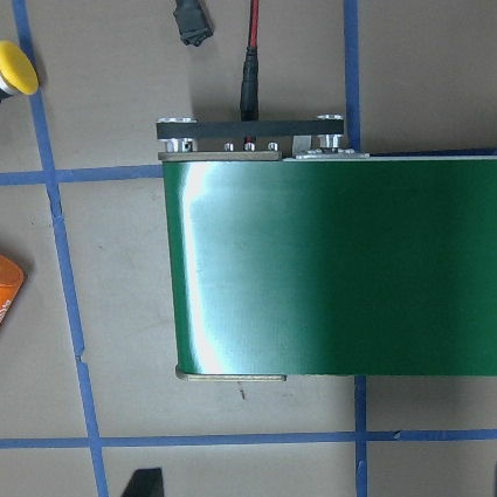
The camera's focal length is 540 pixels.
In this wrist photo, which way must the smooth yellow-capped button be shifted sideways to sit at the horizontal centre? right
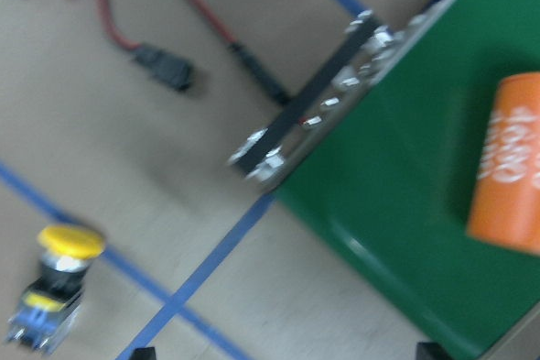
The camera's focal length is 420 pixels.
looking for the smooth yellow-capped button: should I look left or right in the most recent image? left
